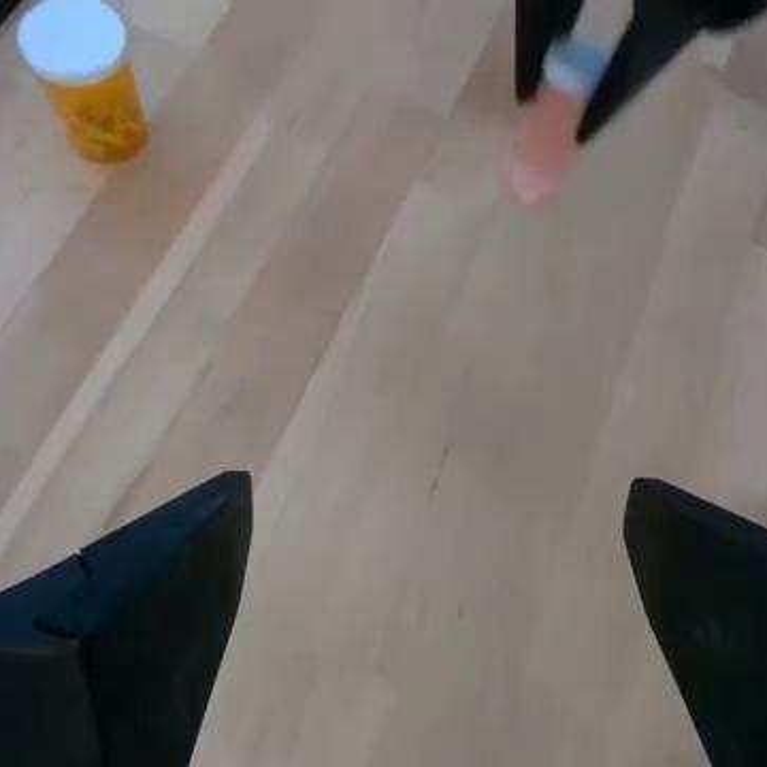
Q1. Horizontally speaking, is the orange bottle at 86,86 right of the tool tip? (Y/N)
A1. N

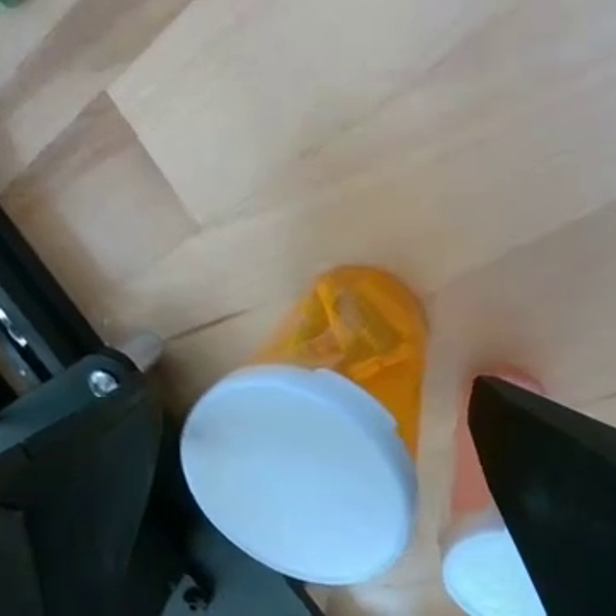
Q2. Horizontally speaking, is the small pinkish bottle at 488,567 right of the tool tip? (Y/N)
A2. Y

